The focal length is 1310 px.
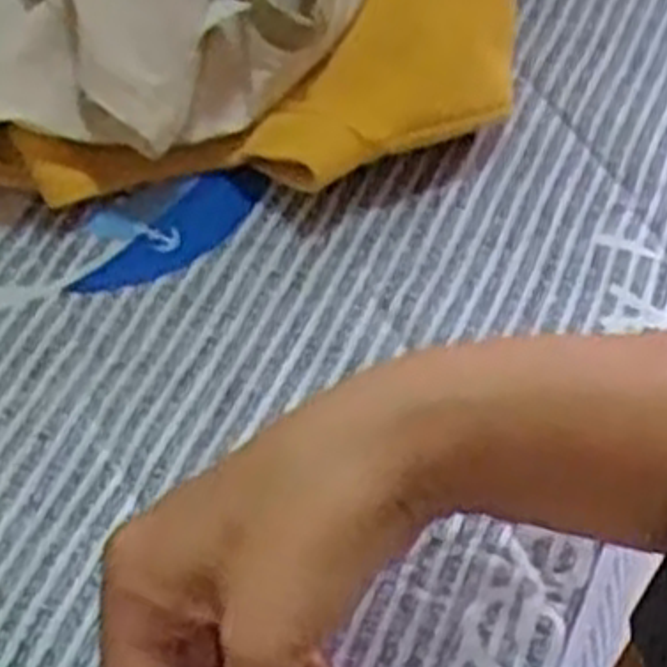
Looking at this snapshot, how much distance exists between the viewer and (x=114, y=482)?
42.4cm

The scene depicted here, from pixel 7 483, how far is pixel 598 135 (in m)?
0.27

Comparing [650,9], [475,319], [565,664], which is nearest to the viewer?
[565,664]

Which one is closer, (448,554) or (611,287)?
(448,554)

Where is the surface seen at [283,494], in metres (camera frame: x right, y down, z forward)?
(-0.012, 0.038, 0.313)

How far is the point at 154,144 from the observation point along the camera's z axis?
471 millimetres

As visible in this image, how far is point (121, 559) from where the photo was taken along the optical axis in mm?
331

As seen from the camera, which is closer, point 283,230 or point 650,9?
point 283,230

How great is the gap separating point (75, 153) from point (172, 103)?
0.04 metres

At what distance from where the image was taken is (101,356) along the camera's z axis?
45.4cm

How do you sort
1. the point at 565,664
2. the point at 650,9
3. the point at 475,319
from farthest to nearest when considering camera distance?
the point at 650,9 → the point at 475,319 → the point at 565,664

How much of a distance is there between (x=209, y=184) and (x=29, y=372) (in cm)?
10.9

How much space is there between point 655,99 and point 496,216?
0.10 m

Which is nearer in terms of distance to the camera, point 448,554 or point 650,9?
point 448,554

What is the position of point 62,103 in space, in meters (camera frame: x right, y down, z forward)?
(-0.097, -0.082, 0.472)

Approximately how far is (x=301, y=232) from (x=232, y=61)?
68mm

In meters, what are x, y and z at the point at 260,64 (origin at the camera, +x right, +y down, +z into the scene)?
(-0.026, -0.098, 0.481)

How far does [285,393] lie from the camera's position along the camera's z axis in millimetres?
445

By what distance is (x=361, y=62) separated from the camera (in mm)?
476

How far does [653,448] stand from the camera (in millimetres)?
325

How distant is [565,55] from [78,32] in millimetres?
210

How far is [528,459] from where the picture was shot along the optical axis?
1.065ft

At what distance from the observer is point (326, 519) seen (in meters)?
0.31
